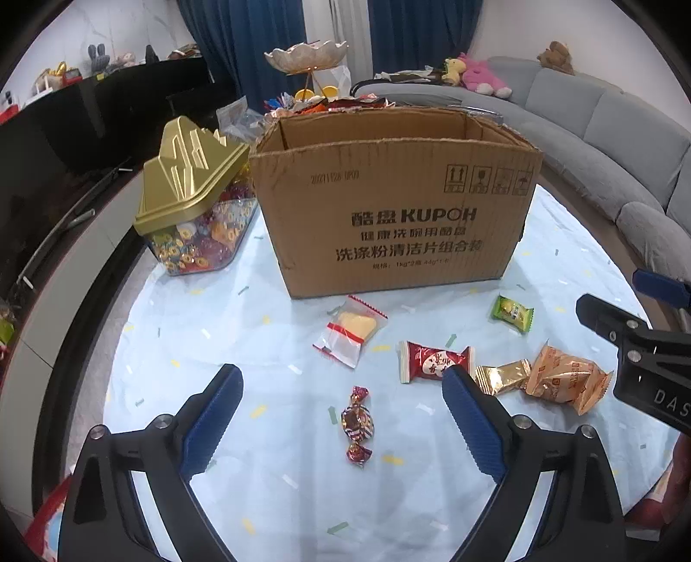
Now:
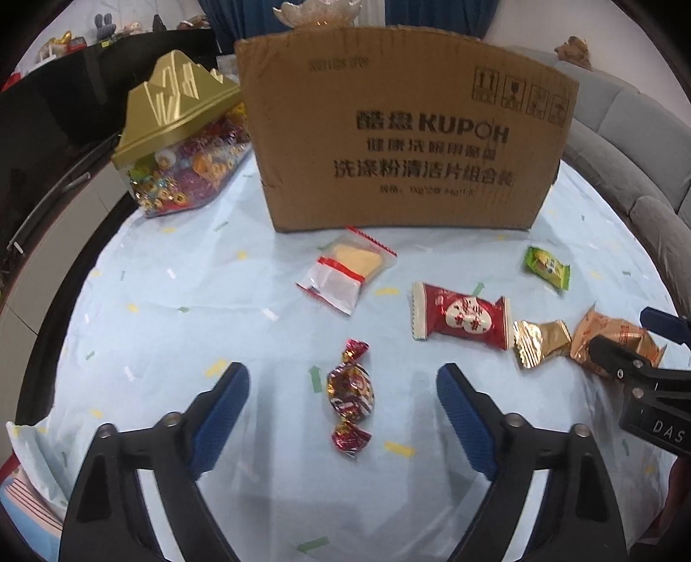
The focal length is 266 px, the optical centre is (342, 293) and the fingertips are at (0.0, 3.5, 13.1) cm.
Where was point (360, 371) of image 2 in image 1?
[363, 410]
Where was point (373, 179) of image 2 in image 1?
[367, 260]
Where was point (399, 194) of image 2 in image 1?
[388, 268]
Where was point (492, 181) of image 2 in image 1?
[463, 249]
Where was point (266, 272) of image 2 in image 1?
[288, 335]
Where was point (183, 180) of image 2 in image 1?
[202, 245]
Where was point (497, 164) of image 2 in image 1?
[467, 237]
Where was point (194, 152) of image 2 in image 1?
[211, 221]
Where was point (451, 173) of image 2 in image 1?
[428, 249]
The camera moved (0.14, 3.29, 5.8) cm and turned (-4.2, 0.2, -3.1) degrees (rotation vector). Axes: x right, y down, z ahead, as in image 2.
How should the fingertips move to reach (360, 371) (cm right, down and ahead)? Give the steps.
In image 1: (363, 410)
Lens distortion: too large to triangulate
Depth by eye ≈ 12.3 cm
Right of the camera = (x − centre x) × depth ÷ focal length = (360 − 342) × 12.3 ÷ 266 = 0.8 cm
Down from the camera = (y − centre y) × depth ÷ focal length = (371 − 293) × 12.3 ÷ 266 = 3.6 cm
From the fingertips = (right, down, depth) − fingertips = (0.8, 3.6, 12.3) − (0.0, 3.5, 13.1) = (0.8, 0.1, -0.8) cm
Would the fingertips close on that exact spot? yes
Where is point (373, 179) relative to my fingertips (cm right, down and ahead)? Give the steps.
In image 1: (367, 260)
Lens distortion: too large to triangulate
Depth by eye ≈ 16.7 cm
Right of the camera ≈ 2.1 cm
Down from the camera ≈ -7.7 cm
From the fingertips = (right, down, depth) − fingertips = (2.1, -7.7, 16.7) − (0.0, 3.5, 13.1) = (2.1, -11.2, 3.6) cm
Would the fingertips close on that exact spot? no
